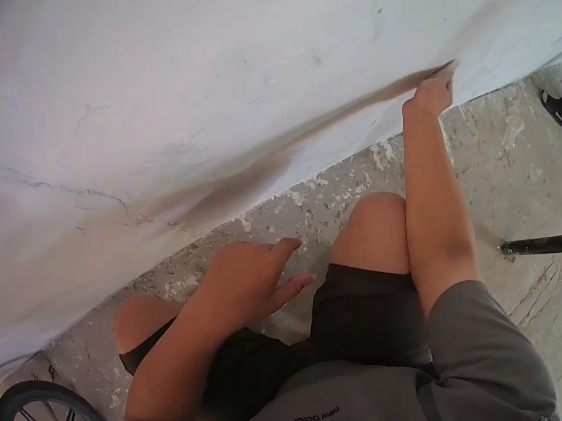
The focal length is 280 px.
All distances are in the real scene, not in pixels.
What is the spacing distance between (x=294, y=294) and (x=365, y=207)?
16.9 cm

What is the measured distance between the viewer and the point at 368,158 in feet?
2.66

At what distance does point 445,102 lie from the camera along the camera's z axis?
0.36 m

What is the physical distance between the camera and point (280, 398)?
27.4cm

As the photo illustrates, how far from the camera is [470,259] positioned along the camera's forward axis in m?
0.28

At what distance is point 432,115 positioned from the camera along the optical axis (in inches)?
13.61

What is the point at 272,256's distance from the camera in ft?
0.95

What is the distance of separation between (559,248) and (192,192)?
3.810ft

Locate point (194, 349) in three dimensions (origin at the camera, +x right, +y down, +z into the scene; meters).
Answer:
(-0.098, 0.146, 0.257)

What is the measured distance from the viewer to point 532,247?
2.007 feet

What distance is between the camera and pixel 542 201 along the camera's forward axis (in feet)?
2.70

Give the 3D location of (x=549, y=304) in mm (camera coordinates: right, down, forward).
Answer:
(1195, 445, 740)

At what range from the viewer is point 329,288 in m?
0.44

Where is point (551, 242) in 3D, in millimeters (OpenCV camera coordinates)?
(904, 111, 585)

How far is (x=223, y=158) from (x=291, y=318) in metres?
0.54
